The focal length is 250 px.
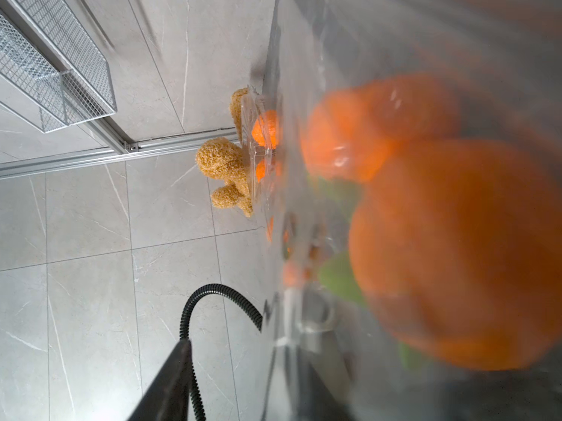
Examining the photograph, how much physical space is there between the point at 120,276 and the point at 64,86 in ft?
1.600

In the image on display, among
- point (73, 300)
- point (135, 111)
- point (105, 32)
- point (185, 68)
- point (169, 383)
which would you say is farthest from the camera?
point (73, 300)

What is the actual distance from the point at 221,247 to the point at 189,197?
0.172 metres

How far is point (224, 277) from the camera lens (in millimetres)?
714

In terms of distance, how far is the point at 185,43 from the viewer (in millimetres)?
431

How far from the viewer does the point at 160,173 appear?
28.73 inches

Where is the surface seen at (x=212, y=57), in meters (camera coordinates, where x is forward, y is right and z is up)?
(0.477, -0.137, 0.279)

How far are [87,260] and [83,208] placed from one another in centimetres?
14.6

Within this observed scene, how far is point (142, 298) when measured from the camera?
26.32 inches

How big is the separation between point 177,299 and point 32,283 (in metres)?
0.428

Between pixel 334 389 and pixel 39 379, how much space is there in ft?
2.810

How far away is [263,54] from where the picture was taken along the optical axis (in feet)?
1.645

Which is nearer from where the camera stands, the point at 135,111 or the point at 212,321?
the point at 135,111

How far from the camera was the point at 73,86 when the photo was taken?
38.0cm

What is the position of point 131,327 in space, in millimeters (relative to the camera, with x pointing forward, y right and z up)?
(652, -423, -309)

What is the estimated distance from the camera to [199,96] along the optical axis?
1.889 feet

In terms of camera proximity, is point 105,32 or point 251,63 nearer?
point 105,32

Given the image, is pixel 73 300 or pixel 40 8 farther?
pixel 73 300

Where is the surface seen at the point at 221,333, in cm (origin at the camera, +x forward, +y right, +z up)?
(68.3, -17.1, -31.8)

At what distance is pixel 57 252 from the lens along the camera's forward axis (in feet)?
2.118

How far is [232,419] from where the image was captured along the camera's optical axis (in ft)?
2.148

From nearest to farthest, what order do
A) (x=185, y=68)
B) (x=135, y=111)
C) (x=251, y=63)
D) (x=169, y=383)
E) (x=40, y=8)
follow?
(x=169, y=383) < (x=40, y=8) < (x=185, y=68) < (x=251, y=63) < (x=135, y=111)

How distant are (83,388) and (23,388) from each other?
16.8 centimetres
